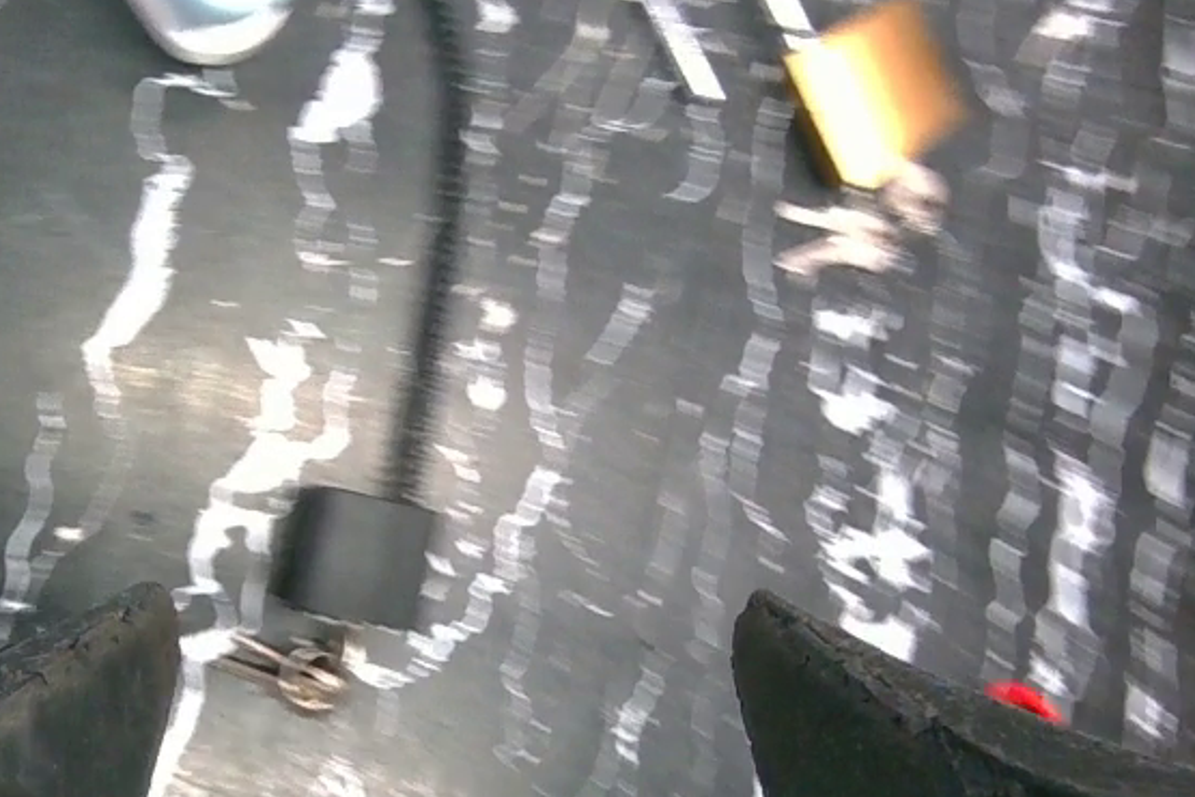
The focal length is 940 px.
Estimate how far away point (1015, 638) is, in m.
0.351
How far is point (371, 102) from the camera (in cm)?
24.2
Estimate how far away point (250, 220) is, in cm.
23.0
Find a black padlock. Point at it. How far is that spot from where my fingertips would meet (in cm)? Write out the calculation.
Where the fingertips would meet: pixel (452, 609), depth ≈ 14.9 cm
Black padlock: pixel (354, 537), depth ≈ 22.6 cm
Forward = object depth - fingertip depth = 22.6 - 14.9 = 7.7 cm
Right of the fingertips ≈ -2.5 cm
Down from the fingertips ≈ -0.8 cm
Distance = √(forward² + right² + down²) = √(7.7² + (-2.5)² + (-0.8)²) = 8.1 cm
